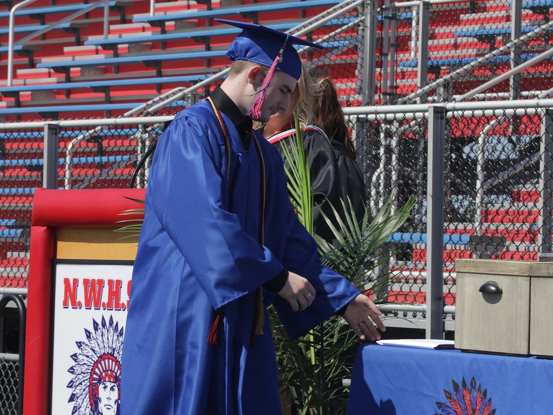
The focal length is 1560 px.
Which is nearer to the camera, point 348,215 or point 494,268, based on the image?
point 494,268

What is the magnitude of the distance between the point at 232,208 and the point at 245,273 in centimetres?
38

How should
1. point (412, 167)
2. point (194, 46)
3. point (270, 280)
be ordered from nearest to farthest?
point (270, 280) < point (412, 167) < point (194, 46)

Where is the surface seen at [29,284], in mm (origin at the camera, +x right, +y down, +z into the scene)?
(-958, 299, 6069)

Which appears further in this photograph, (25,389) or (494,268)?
(25,389)

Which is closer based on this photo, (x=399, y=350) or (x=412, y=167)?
(x=399, y=350)

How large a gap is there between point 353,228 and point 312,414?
2.30 feet

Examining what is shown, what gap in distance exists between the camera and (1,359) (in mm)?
8889

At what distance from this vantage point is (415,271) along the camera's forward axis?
27.8ft

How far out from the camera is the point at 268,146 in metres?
4.80

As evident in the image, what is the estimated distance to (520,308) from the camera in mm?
4055

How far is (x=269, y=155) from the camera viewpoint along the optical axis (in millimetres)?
4746

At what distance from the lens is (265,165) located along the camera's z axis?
4641mm

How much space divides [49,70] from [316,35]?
846cm

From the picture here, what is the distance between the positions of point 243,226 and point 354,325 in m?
0.56

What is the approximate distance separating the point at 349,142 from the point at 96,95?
52.3 ft

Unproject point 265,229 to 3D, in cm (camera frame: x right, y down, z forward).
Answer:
(-3, 7, 469)

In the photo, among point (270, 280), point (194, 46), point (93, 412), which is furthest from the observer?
point (194, 46)

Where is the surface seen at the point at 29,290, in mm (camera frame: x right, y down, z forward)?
(-966, 324, 6112)

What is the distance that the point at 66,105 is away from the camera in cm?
2256

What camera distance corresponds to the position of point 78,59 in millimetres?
23778

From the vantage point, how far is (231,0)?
21.9 metres

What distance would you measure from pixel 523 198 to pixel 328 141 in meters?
4.72
